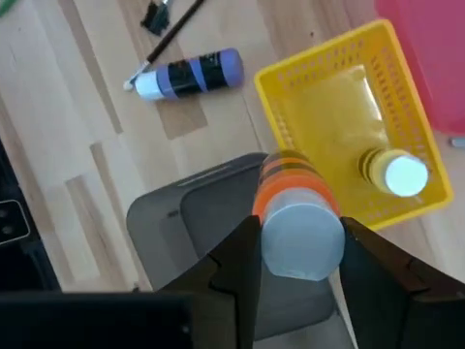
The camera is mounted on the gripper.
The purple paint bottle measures 0.030 m across.
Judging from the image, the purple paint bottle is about 0.103 m long.
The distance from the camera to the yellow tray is 0.300 m.
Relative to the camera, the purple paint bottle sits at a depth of 0.284 m.
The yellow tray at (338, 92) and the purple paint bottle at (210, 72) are 0.121 m apart.
